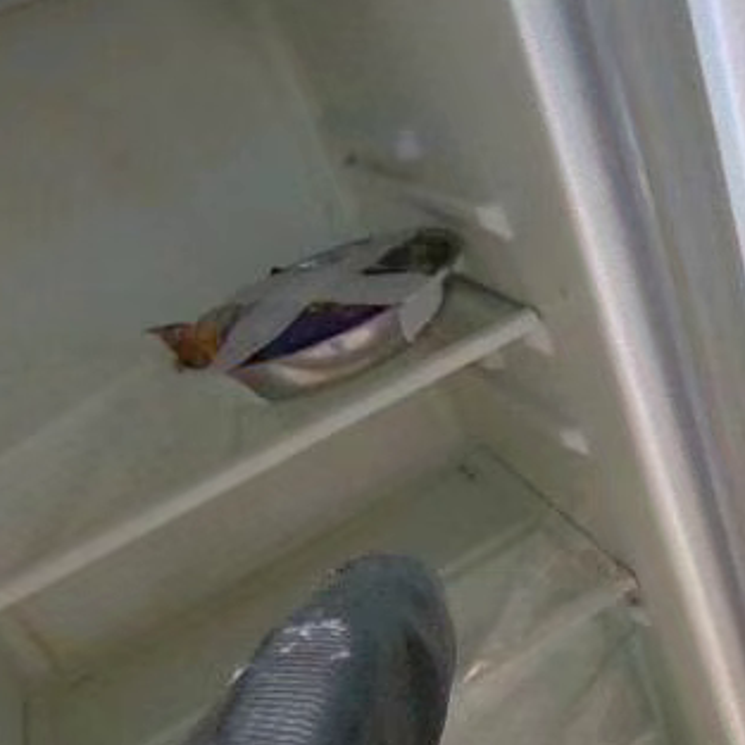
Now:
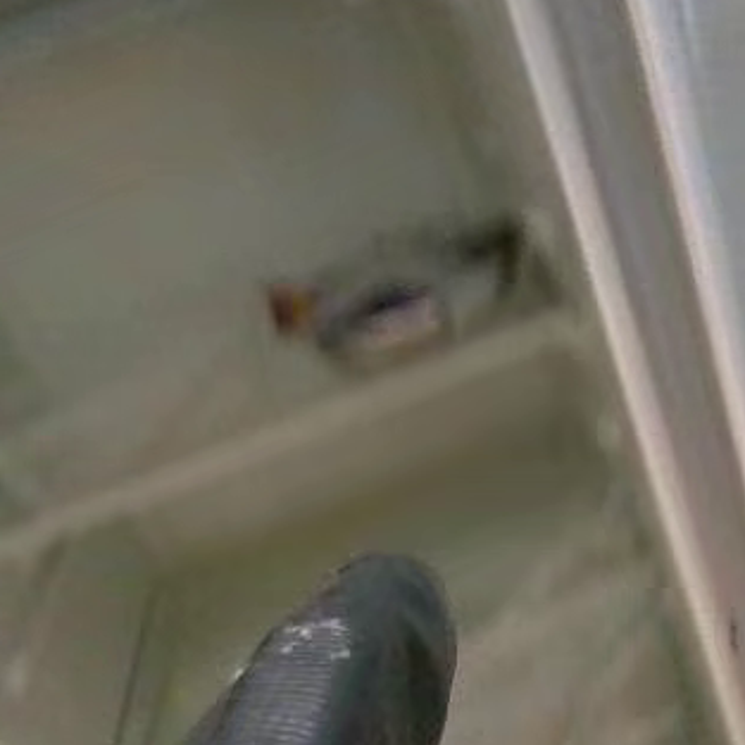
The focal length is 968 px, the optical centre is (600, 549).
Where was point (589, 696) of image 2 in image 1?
[568, 734]
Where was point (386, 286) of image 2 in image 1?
[315, 305]
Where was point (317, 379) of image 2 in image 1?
[247, 419]
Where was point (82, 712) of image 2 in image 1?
out of view
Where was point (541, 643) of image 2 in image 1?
[517, 684]
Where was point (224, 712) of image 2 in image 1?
on the gripper
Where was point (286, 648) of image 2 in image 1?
on the gripper
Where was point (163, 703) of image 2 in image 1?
out of view
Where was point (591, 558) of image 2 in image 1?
[559, 583]
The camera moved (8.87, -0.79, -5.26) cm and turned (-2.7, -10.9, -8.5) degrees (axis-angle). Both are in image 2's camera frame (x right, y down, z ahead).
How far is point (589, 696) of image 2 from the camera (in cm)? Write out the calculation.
Same point in image 1: (568, 734)
Lens distortion: small
Without the rotation = (568, 734) rotated by (2.7, 10.9, 8.5) degrees = (728, 696)
Shift in x = 728 - 589 = 139 px
Pixels from centre = 728 - 600 = 128 px
Depth = (focal length × move right - pixels from centre × move ahead) / shift = (968 × 8.87 - 128 × (-5.26)) / 139 = (8586.16 - (-673.28)) / 139 = 9259.44 / 139 = 66.6 cm
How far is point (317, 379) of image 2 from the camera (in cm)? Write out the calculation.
Same point in image 1: (247, 419)
Lens distortion: small
Without the rotation = (247, 419) rotated by (2.7, 10.9, 8.5) degrees = (467, 344)
Shift in x = 467 - 317 = 150 px
Pixels from centre = 467 - 600 = -133 px
Depth = (focal length × move right - pixels from centre × move ahead) / shift = (968 × 8.87 - (-133) × (-5.26)) / 150 = (8586.16 - 699.58) / 150 = 7886.58 / 150 = 52.6 cm
